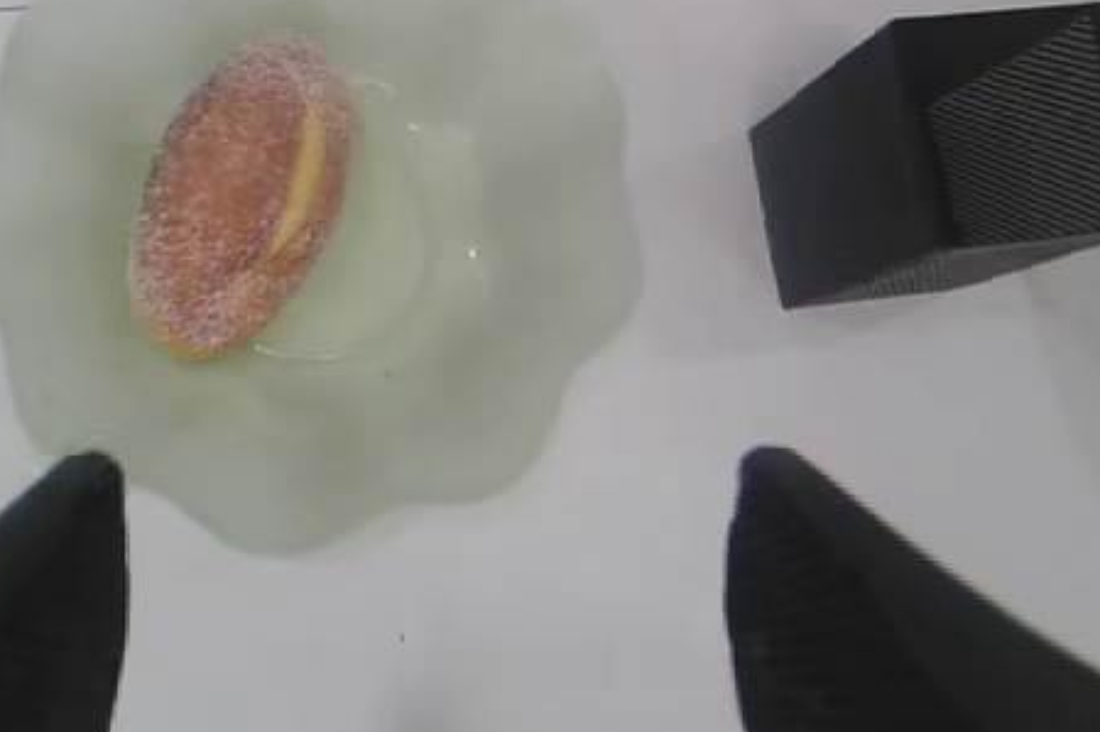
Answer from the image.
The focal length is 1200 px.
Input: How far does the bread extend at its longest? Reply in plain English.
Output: Maybe 12.0 cm.
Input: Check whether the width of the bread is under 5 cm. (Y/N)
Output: N
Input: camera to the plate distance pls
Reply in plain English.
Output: Approximately 42.5 cm.
